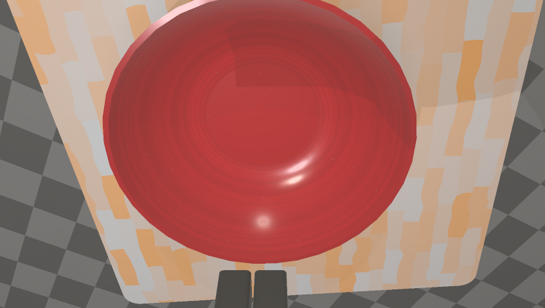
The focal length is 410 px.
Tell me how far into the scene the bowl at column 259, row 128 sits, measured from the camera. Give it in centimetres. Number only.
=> 26.6
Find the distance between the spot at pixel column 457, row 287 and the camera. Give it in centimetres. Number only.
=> 35.1
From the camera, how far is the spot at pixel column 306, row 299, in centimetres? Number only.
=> 35.8
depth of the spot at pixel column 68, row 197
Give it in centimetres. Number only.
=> 30.1
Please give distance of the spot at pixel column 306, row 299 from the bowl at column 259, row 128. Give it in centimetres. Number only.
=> 17.6
